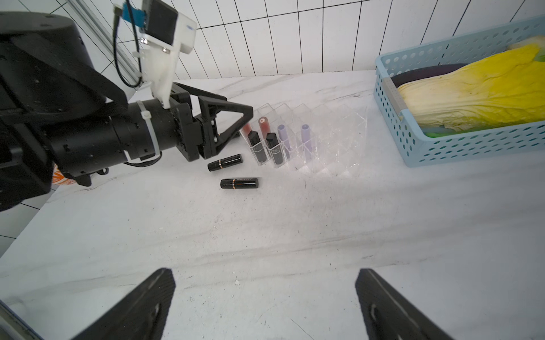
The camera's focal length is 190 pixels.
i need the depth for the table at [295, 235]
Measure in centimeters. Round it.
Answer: 33 cm
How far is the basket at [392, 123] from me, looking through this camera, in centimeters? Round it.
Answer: 36 cm
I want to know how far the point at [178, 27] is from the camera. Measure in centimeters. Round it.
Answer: 18 cm
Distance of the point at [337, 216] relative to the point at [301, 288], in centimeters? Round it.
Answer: 12 cm
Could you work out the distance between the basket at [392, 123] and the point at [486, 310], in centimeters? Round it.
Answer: 28 cm
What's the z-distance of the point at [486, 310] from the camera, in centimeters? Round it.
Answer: 23 cm
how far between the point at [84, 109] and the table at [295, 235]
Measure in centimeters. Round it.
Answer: 31 cm
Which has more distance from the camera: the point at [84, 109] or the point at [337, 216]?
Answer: the point at [337, 216]
